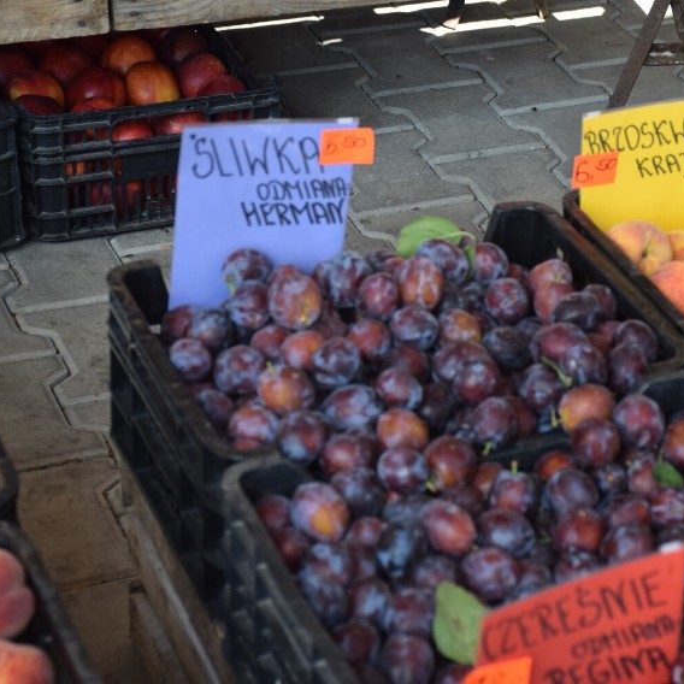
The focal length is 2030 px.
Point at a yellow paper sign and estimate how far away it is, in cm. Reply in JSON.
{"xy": [665, 164], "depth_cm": 167.7}
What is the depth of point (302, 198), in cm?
152.8
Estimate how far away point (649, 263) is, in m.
1.63
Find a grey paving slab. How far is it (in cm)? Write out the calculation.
Pixel: (459, 123)
Edges: (377, 101), (541, 143)
Span in the image = sqrt((541 - 377)^2 + (143 - 101)^2) = 169 px
True span ≈ 21.2 cm
Depth = focal length * true span / span in the image = 2030 * 21.2 / 169 = 254.7 cm
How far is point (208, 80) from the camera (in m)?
2.30
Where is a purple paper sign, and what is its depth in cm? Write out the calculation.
Pixel: (253, 201)
Edges: (171, 261), (354, 127)
Span in the image = sqrt((354 - 171)^2 + (261 - 127)^2) = 227 px
True span ≈ 16.9 cm
Depth = focal length * true span / span in the image = 2030 * 16.9 / 227 = 151.1 cm
